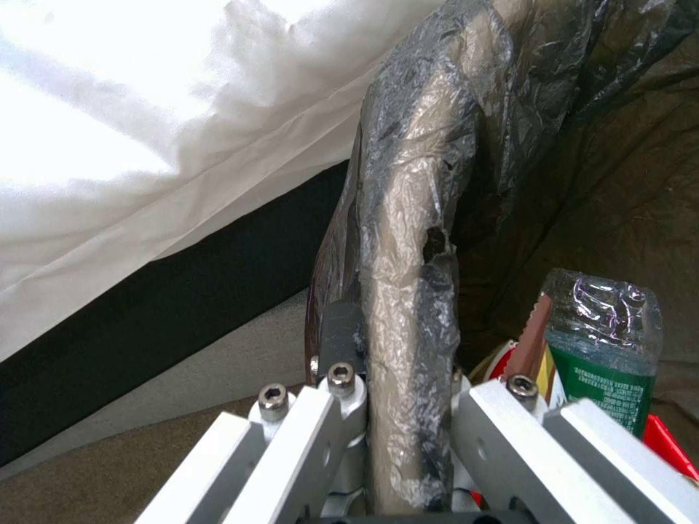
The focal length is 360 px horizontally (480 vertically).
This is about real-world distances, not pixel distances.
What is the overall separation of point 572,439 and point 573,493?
0.017 metres

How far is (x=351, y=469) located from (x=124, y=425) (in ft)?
1.918

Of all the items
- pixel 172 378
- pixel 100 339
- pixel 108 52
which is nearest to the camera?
pixel 108 52

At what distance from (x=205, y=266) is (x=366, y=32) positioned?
254 mm

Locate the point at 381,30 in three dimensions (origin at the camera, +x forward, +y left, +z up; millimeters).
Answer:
(250, -23, 124)

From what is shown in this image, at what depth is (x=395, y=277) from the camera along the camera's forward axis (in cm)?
10.1

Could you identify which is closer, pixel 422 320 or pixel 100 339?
pixel 422 320

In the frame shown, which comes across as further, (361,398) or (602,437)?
(361,398)

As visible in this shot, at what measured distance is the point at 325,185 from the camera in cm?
40.9

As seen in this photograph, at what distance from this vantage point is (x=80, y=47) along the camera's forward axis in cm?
19.1

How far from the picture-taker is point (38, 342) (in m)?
0.340

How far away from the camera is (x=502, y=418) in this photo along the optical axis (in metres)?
0.082

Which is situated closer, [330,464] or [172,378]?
[330,464]

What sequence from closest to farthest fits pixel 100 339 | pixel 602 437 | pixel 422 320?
pixel 602 437 → pixel 422 320 → pixel 100 339

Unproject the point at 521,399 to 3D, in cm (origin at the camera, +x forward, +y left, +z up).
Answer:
(9.1, -4.5, -2.6)

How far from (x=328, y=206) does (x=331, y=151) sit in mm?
85

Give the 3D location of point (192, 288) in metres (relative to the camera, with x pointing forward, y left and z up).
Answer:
(0.397, 0.174, -0.020)

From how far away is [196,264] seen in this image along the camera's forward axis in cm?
38.3

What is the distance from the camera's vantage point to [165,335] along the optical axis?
1.350 feet

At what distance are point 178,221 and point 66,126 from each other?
0.293ft

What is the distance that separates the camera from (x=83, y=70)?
0.193 metres

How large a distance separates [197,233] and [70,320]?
14.5 cm

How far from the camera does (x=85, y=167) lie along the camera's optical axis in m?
0.208
